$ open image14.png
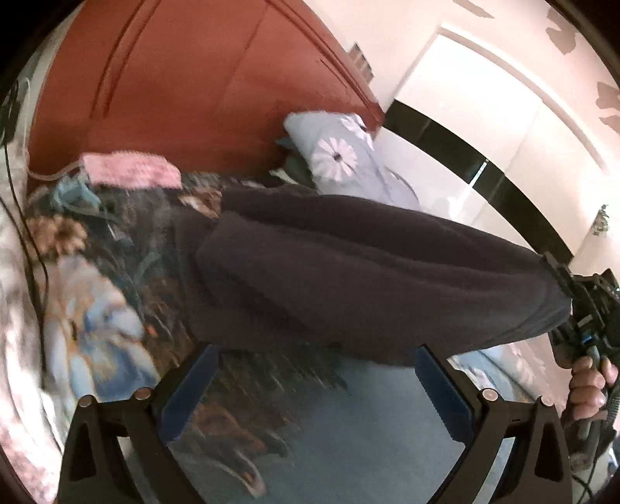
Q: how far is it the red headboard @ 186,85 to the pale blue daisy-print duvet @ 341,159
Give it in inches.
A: around 17.5 inches
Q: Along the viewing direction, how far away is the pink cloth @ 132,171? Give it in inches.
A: around 11.8 inches
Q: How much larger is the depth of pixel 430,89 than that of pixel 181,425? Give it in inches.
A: around 50.2 inches
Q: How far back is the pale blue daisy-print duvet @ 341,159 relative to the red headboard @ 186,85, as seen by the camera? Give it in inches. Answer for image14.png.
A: around 11.1 inches
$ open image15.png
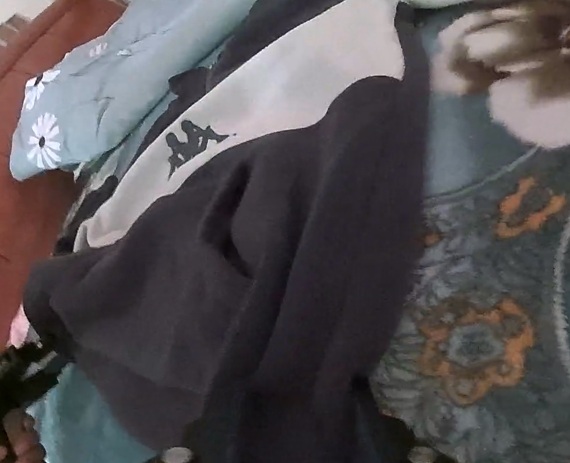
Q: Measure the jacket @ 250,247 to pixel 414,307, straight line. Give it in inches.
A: around 3.2 inches
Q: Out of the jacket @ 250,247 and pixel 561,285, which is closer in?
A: pixel 561,285
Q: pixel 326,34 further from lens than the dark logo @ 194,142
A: no
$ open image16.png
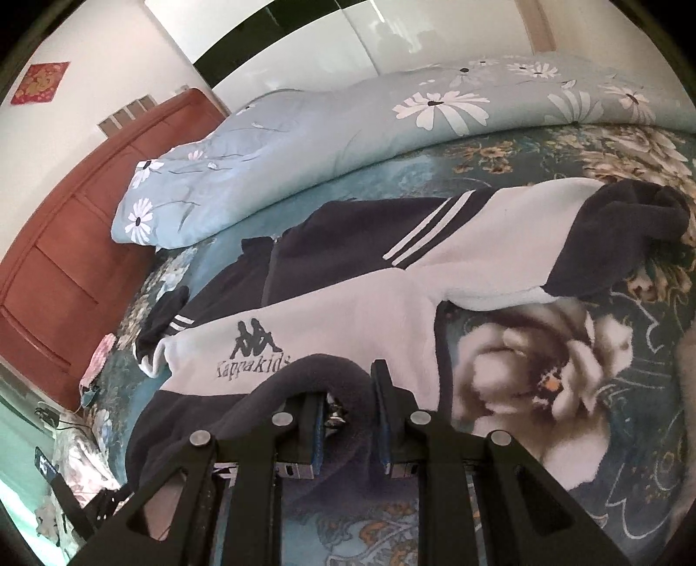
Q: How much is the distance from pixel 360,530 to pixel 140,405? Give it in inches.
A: around 18.4 inches
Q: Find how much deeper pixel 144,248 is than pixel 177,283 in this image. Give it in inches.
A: around 9.7 inches
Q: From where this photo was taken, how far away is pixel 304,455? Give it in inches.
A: around 2.7 inches
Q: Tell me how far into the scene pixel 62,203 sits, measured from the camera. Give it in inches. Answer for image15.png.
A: around 39.1 inches
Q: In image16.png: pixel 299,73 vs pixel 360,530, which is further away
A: pixel 299,73
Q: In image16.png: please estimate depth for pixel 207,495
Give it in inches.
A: around 1.9 inches
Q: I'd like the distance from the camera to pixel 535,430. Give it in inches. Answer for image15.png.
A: around 2.7 inches
